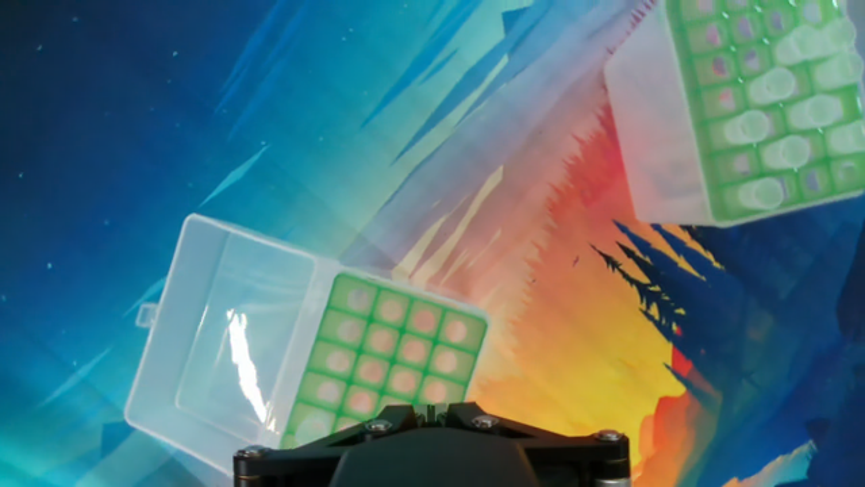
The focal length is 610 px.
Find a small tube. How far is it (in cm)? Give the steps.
Pixel: (746, 129)
Edges: (725, 127), (769, 127)
Span in pixels = 769 - 725 = 44 px
Actual span ≈ 2.2 cm
Distance from the camera = focal length · actual span / span in pixels = 610 · 2.2 / 44 = 30.5 cm
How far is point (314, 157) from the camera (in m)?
0.448
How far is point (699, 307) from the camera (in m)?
0.457
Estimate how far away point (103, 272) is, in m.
0.448
